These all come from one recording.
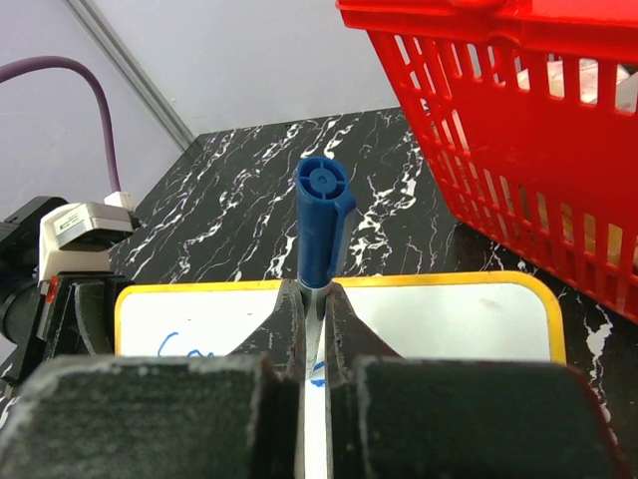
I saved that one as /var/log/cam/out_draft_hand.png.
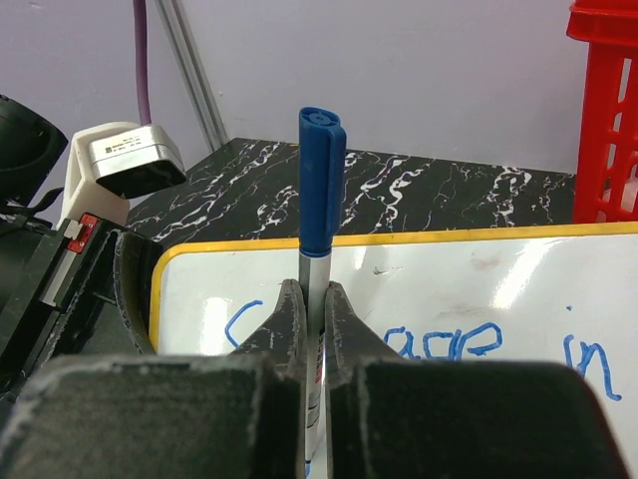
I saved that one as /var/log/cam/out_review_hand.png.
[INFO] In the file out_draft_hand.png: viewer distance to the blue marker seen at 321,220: 92 mm
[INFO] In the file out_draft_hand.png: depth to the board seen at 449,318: 190 mm
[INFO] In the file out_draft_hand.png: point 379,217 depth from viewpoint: 458 mm
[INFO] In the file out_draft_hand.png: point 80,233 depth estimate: 289 mm
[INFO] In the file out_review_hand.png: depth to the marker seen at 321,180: 106 mm
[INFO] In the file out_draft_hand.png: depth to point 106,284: 319 mm
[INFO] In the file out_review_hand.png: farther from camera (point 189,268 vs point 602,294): Point 189,268
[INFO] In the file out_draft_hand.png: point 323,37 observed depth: 562 mm
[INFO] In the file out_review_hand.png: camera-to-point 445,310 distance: 184 mm
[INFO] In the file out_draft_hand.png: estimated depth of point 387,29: 242 mm
